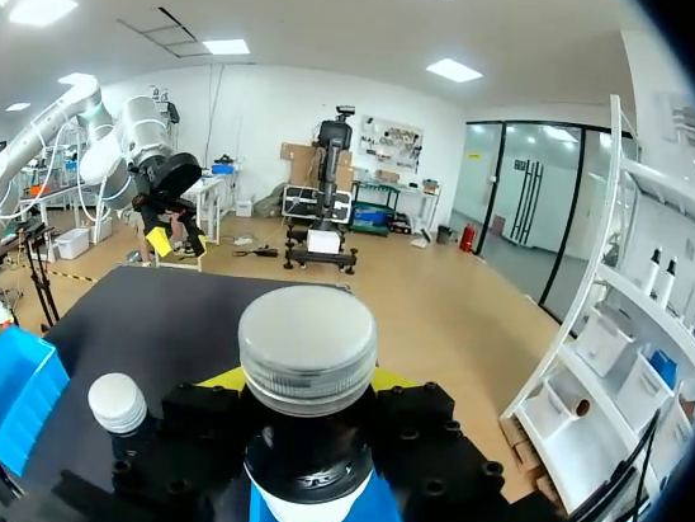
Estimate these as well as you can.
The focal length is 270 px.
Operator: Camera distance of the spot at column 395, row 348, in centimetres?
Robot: The depth is 176.2 centimetres.
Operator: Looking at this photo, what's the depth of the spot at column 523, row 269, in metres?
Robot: About 3.092 metres.
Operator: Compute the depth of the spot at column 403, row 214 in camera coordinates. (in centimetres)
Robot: The camera is 455.6 centimetres from the spot at column 403, row 214.
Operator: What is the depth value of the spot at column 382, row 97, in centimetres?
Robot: Its depth is about 386.0 centimetres.
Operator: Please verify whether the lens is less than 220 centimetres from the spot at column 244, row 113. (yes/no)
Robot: No.
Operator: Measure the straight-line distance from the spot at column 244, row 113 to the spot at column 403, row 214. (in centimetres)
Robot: Looks like 315.8 centimetres.
